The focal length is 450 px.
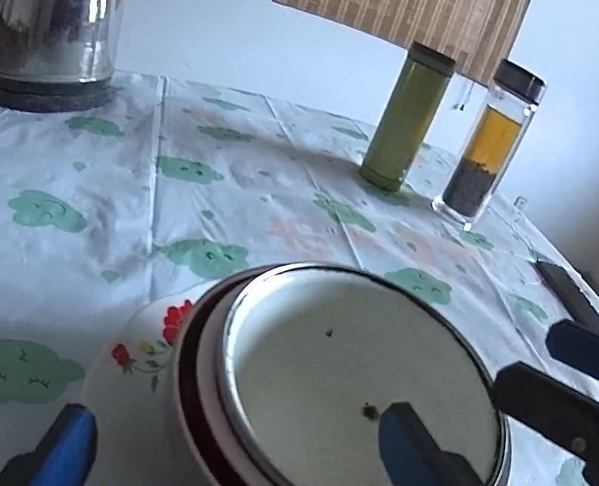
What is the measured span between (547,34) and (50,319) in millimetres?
2493

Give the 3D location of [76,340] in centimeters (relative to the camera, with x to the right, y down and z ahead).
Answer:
(-11.4, 4.9, 20.7)

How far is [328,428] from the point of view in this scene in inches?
6.09

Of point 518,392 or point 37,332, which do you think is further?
point 37,332

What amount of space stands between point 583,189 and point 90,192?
3042mm

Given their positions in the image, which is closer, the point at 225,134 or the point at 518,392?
the point at 518,392

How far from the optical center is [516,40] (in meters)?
1.89

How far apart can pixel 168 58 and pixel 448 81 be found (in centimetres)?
139.7

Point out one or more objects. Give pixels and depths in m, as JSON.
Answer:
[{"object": "dark-rimmed bowl", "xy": [197, 414], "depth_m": 0.107}]

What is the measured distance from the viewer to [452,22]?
1.80 meters

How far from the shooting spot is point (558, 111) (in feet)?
7.15

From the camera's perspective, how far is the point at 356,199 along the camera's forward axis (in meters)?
0.49

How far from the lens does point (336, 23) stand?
1.69 metres

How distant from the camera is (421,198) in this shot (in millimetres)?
580

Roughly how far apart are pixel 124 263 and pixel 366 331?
0.17 m

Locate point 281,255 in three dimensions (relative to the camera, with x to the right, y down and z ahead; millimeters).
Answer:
(-13, 10, 340)

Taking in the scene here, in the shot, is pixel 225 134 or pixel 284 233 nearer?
pixel 284 233

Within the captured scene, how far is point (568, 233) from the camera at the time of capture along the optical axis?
2.73 m
